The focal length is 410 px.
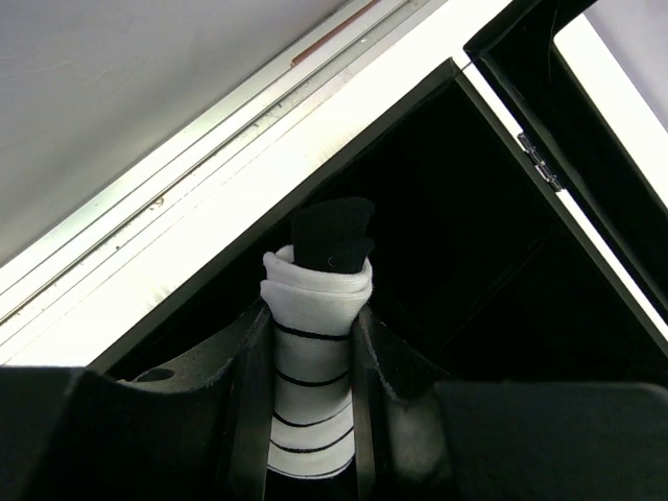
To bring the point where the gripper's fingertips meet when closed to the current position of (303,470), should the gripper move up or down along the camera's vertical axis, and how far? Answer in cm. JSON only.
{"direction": "down", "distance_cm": 5.4}

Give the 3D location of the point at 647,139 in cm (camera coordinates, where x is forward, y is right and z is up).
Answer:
(27.8, 21.7, 7.9)

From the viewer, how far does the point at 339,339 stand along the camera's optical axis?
0.122 meters

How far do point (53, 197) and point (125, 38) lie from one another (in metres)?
0.101

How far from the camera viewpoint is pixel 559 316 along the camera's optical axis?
7.59 inches

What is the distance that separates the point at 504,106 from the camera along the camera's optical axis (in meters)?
0.168

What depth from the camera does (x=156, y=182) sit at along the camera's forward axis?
0.228m

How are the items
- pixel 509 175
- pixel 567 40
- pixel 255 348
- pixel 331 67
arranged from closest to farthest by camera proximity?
pixel 255 348, pixel 509 175, pixel 331 67, pixel 567 40

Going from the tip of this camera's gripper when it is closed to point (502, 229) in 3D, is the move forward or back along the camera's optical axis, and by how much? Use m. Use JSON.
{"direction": "forward", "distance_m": 0.030}

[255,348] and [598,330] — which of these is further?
[598,330]

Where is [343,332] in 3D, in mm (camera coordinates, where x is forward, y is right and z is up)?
(122, 3, -24)

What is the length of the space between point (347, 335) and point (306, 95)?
0.576ft

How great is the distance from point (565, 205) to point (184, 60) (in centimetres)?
18.2

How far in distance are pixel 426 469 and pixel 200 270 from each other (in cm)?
11.4

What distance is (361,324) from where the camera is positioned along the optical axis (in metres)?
0.110

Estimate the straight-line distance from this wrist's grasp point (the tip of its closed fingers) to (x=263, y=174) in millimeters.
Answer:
98

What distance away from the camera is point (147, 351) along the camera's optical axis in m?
0.135

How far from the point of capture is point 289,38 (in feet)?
0.835

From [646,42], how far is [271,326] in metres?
0.324

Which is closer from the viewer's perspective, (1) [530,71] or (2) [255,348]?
(2) [255,348]

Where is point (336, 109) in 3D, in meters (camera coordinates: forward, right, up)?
(0.232, 0.002, 0.082)

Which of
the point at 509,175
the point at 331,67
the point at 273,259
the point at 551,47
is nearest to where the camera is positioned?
the point at 273,259

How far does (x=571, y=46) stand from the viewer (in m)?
0.279

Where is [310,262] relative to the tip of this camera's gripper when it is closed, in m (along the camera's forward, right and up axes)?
(-0.031, 0.000, 0.015)

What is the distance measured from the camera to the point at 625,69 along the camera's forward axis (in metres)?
0.280

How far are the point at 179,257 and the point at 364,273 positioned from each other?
0.401 ft

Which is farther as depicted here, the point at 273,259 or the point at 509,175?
the point at 509,175
